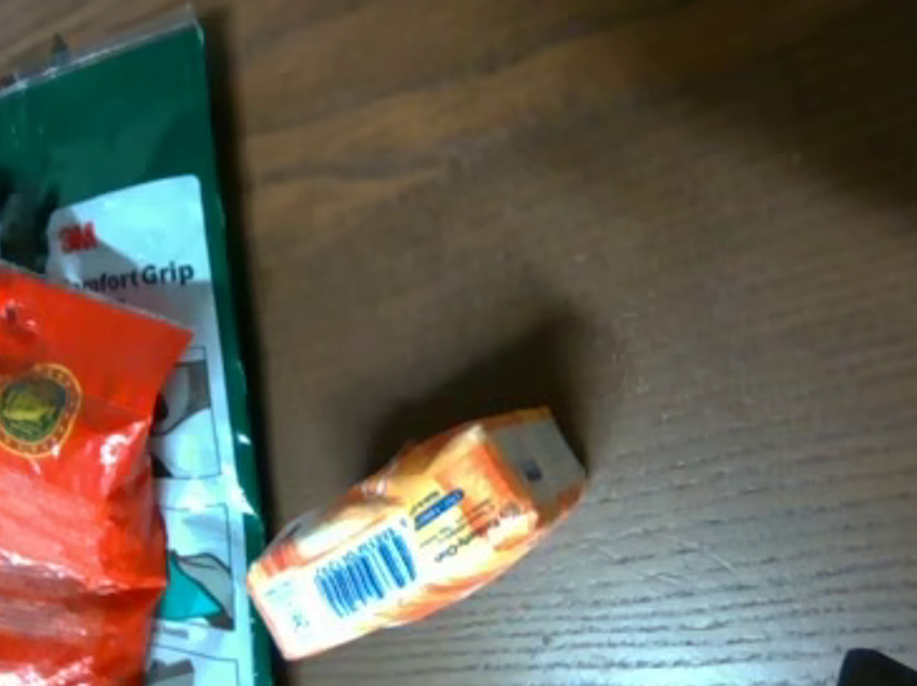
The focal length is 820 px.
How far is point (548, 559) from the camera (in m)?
0.217
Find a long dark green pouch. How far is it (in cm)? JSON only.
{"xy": [69, 169], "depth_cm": 25.3}
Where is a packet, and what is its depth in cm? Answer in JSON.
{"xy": [443, 518], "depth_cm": 17.0}
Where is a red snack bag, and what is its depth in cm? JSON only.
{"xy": [18, 368], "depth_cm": 22.3}
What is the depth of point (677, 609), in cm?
20.5
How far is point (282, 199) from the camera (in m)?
0.235
